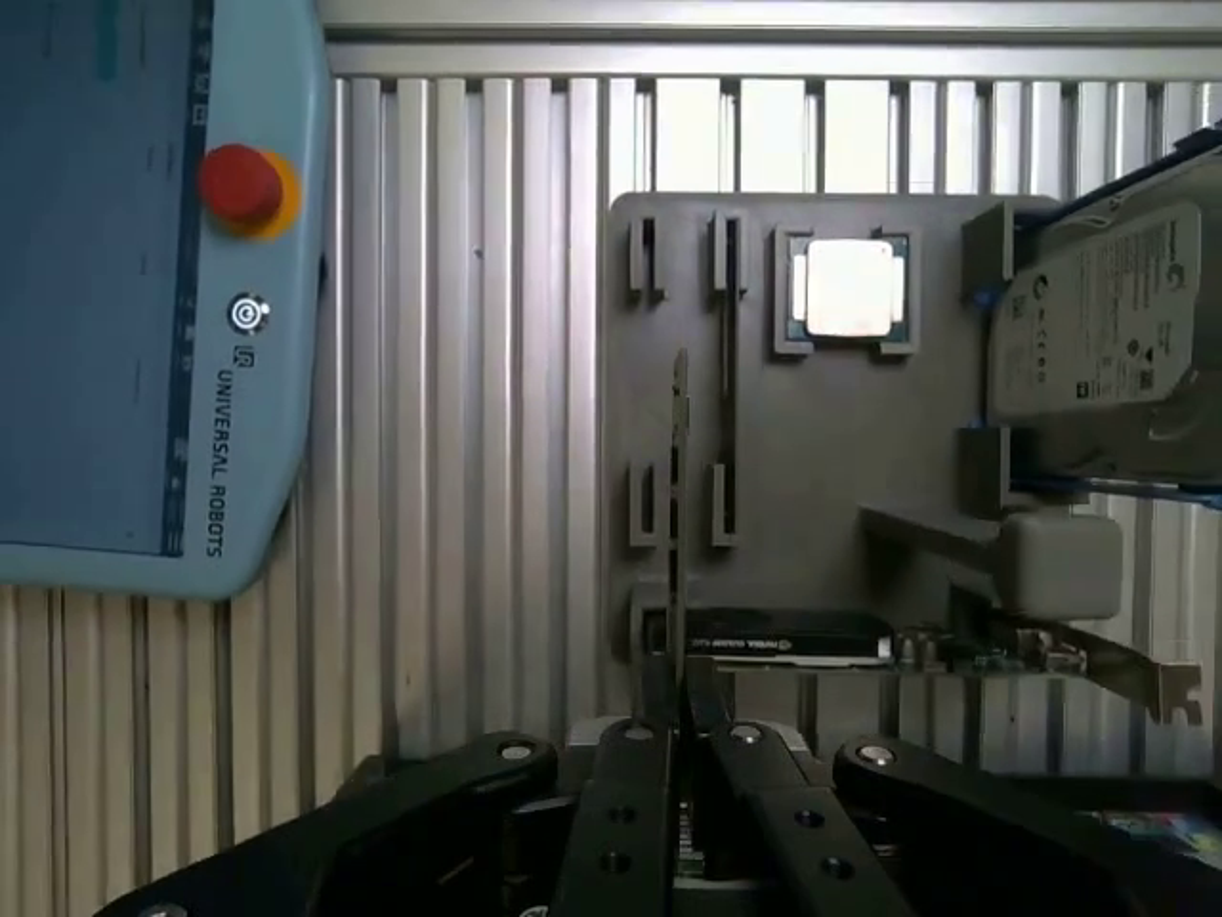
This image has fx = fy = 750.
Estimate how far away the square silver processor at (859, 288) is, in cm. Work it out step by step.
True span ≈ 5.0 cm
Edges: (791, 288), (904, 288)
Apparent span = 904 - 791 = 113 px
Distance = focal length × true span / apparent span = 750 × 5.0 / 113 = 33.2 cm
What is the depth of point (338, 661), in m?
0.35
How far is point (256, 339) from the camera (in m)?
0.31
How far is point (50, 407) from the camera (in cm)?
31.9
